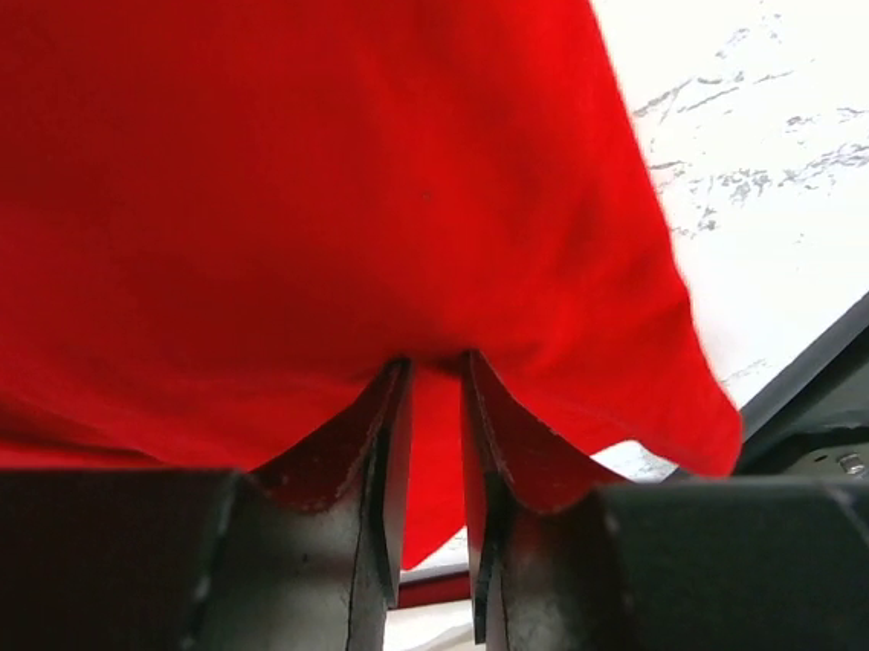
Question: Compared with the jaws, is the red cloth at (263, 158) on the left or the right?
Answer: left

